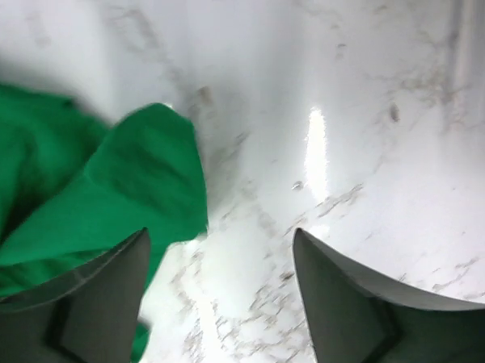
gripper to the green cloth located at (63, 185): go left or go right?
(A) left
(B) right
A
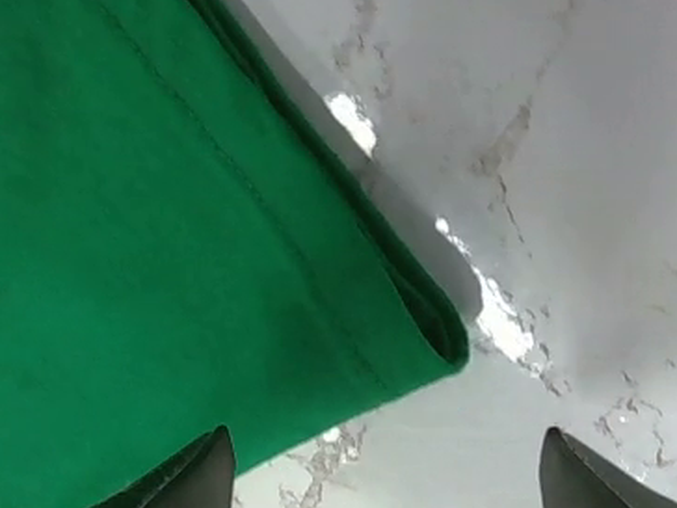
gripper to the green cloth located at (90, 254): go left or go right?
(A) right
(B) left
B
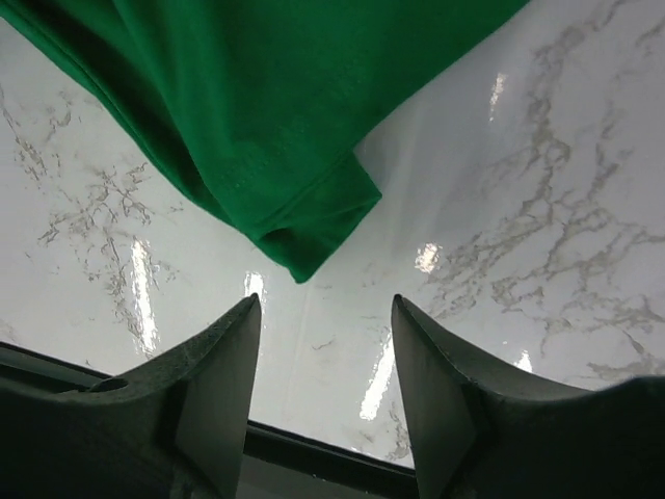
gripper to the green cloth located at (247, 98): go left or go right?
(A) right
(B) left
B
